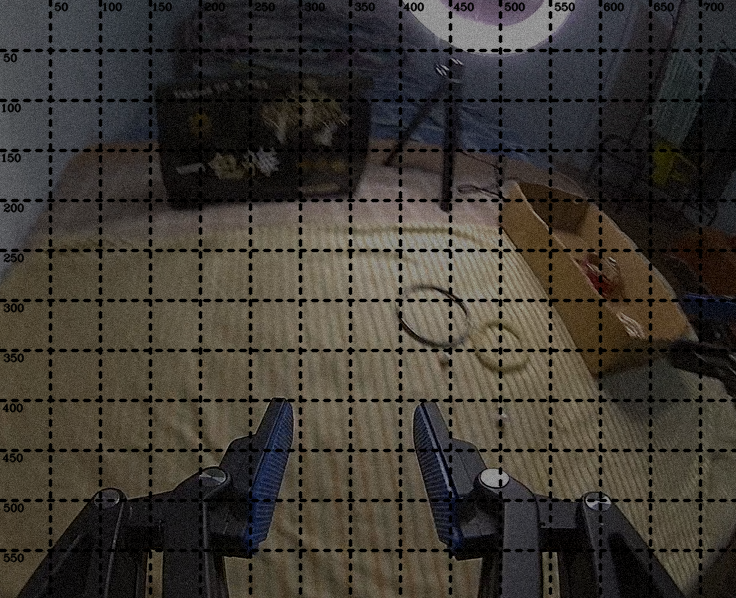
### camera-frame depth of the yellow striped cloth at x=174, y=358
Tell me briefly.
About 23.3 cm from the camera.

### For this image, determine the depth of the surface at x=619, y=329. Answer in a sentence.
It's 26.9 cm away.

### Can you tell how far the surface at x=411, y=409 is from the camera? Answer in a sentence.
I'd estimate 25.0 cm.

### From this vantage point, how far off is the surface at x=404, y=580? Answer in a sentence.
It's roughly 16.6 cm from the lens.

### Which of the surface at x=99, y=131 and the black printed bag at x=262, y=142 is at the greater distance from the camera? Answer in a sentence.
The surface at x=99, y=131 is further.

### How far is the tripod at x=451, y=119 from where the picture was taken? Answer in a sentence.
The camera is 41.8 cm from the tripod at x=451, y=119.

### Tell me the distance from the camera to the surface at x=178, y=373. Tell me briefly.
Somewhere near 22.7 cm.

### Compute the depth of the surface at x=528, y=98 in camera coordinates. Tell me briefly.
Estimated at 166.3 cm.

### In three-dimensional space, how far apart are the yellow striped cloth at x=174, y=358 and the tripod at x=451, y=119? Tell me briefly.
Around 41.6 cm.

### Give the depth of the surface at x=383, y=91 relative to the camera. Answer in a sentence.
That's 95.5 cm.

